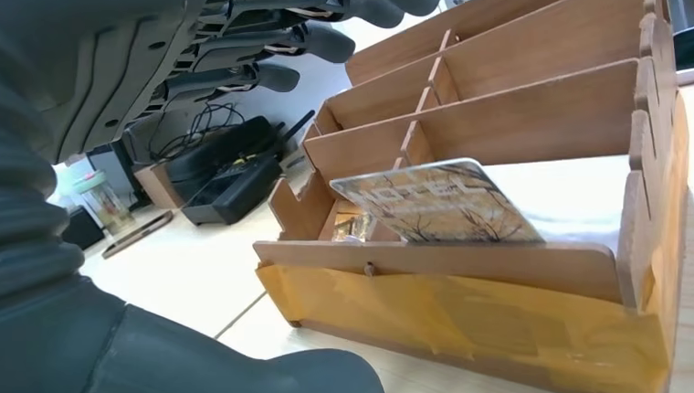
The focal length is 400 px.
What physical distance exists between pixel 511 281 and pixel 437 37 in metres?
0.181

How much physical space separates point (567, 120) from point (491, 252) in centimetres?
7.6

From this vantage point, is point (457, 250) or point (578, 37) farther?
point (578, 37)

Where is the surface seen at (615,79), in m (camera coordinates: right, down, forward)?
(0.102, -0.045, 0.149)

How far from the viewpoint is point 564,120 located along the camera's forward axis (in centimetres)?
16.8

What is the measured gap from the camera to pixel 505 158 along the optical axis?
0.635 feet

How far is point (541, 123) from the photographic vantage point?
175mm

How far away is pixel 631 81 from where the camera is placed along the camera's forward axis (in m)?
0.147

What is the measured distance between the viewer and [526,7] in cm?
21.8

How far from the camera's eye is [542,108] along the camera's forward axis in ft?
0.559

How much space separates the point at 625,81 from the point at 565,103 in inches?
0.85

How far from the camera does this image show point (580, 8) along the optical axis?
18.4cm

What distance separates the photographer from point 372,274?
7.29 inches

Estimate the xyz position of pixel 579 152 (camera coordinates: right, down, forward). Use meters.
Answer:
(0.102, -0.019, 0.172)

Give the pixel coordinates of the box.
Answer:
[501,267]
